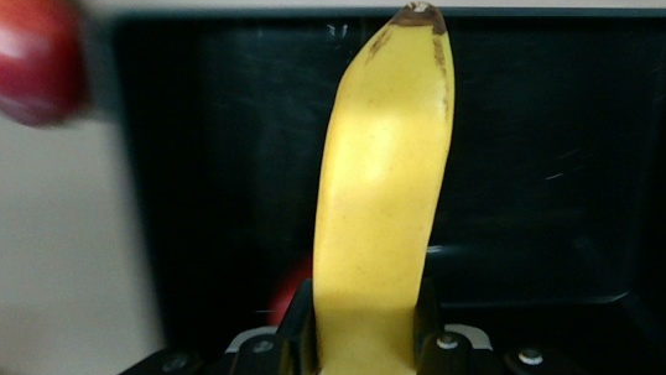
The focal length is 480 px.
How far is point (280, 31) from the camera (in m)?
0.30
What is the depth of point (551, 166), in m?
0.34
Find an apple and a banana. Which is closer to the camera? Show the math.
Apple: at (41, 58), depth ≈ 25.0 cm
Banana: at (390, 125), depth ≈ 13.2 cm
Depths: 13.2 < 25.0
Answer: banana
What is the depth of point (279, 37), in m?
0.30
